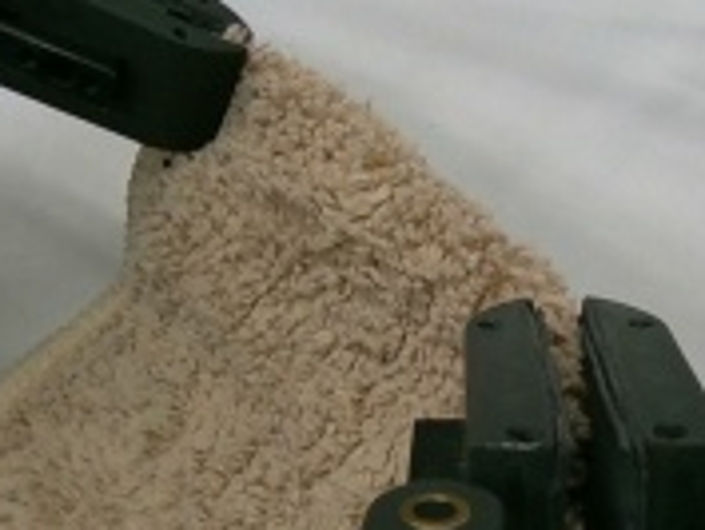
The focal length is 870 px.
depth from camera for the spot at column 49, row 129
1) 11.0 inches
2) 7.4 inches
1
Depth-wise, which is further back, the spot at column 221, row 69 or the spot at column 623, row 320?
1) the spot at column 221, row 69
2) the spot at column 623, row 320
1
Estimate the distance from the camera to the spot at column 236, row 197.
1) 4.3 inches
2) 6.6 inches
2
